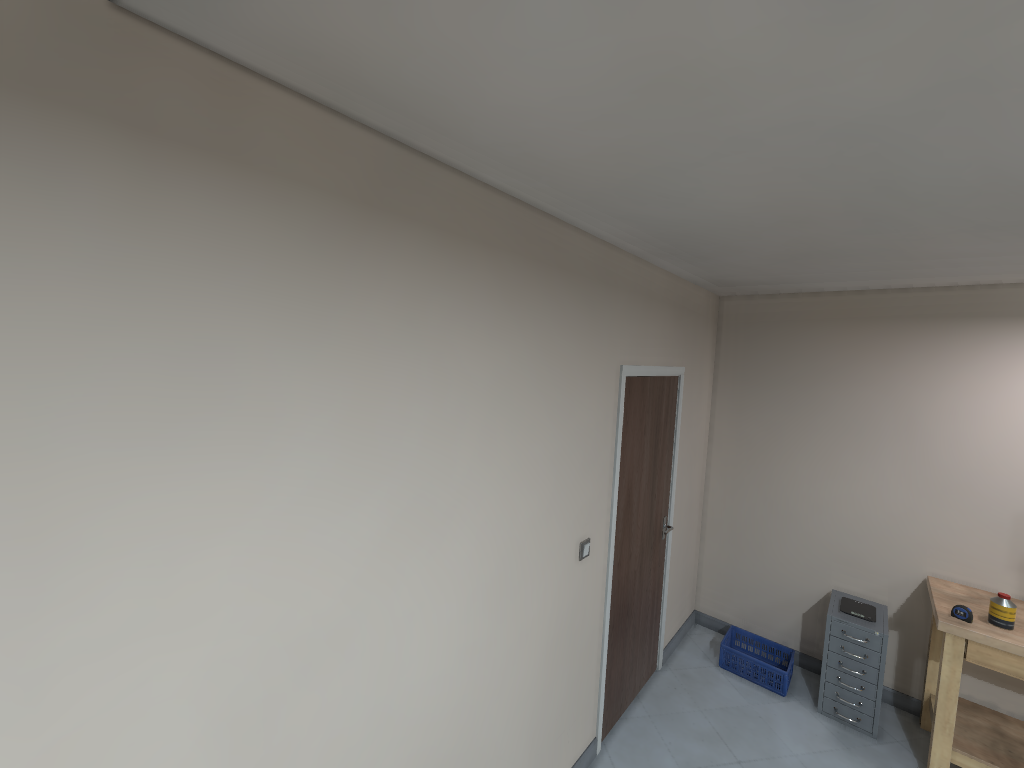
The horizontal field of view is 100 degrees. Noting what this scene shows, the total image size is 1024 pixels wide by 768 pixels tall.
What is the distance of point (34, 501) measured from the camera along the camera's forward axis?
0.670 metres

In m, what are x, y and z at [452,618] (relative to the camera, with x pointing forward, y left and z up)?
(1.392, 0.191, -0.751)

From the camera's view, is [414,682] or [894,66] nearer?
[894,66]

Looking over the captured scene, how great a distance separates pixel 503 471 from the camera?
152.7cm

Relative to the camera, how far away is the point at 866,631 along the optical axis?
248.2 cm

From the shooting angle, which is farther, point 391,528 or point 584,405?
point 584,405

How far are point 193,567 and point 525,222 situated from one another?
1312 mm

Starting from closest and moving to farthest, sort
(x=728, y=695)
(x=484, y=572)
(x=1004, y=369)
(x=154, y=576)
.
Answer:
(x=154, y=576)
(x=484, y=572)
(x=1004, y=369)
(x=728, y=695)

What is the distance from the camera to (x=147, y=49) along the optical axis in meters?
0.727

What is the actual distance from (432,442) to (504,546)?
0.550 metres

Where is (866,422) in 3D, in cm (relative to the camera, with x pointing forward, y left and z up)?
(278.7, -227.3, -24.7)

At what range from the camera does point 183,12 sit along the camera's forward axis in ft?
2.311

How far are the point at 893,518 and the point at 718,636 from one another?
149.0 cm

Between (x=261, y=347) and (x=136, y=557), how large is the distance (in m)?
0.430

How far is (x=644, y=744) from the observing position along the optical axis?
7.742 feet

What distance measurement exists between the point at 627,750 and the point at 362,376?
8.304 ft

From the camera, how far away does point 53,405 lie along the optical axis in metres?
0.677

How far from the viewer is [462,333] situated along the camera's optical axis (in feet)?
4.346

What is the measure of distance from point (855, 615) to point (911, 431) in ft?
3.791

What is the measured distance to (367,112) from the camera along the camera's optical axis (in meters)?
0.977

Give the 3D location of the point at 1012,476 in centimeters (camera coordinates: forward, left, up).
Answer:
(239.0, -275.2, -50.9)

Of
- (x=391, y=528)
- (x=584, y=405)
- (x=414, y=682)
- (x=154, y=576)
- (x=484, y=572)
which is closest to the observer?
(x=154, y=576)

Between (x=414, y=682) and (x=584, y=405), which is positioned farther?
(x=584, y=405)
